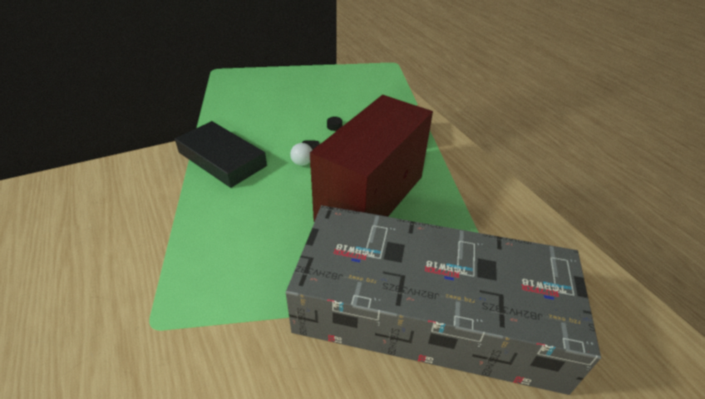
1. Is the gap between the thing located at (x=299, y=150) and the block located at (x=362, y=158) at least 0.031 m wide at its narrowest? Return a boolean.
True
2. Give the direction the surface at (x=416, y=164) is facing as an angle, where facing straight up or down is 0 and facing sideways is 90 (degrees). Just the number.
90
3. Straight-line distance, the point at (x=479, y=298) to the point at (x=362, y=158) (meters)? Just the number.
0.179
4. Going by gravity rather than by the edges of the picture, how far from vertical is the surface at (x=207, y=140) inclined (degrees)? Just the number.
90
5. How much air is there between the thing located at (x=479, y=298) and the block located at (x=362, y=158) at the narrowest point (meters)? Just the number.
0.013
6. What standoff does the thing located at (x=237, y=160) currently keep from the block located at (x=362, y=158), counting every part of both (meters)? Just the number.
0.119
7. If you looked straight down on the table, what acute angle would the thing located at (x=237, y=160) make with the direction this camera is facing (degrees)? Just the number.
51
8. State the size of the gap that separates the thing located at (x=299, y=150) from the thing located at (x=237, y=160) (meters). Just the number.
0.033
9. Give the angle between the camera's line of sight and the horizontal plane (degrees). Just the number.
42
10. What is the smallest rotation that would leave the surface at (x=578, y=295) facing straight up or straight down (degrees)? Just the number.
0
